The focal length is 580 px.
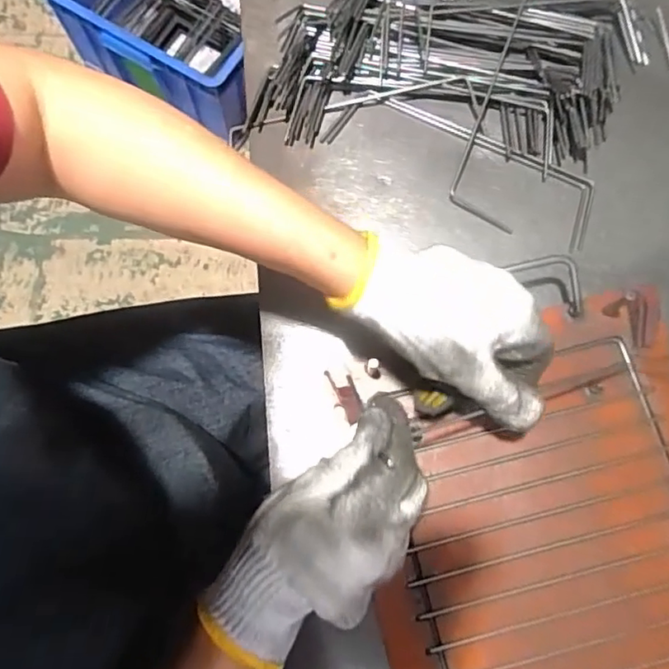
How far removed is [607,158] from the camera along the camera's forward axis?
461 mm

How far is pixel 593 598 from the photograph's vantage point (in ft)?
1.212

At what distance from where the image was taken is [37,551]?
0.900 ft

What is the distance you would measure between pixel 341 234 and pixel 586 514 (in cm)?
24.8

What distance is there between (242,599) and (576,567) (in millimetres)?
217

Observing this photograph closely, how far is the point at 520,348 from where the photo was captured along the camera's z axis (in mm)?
332

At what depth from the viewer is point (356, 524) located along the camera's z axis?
0.939ft

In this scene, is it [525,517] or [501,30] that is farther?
[501,30]

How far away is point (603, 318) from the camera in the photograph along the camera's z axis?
0.411 m

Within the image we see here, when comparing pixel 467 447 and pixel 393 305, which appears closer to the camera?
pixel 393 305

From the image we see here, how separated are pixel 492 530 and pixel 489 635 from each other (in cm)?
6.4

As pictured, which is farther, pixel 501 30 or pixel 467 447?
pixel 501 30

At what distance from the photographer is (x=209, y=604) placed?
12.00 inches

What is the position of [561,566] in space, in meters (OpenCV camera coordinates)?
(0.146, 0.150, 0.376)

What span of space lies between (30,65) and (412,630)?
387 mm

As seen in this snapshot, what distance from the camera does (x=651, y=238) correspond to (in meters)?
0.445

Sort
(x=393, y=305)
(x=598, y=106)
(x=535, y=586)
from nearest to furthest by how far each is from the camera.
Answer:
(x=393, y=305), (x=535, y=586), (x=598, y=106)

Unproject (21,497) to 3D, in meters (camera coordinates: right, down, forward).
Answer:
(-0.147, 0.076, 0.272)

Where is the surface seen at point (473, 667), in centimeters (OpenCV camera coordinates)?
(8.7, 20.8, 36.3)

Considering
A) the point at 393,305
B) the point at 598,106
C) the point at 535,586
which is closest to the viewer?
the point at 393,305

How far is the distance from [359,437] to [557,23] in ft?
1.242

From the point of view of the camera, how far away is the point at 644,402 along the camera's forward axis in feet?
1.310

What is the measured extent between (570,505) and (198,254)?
94.3cm
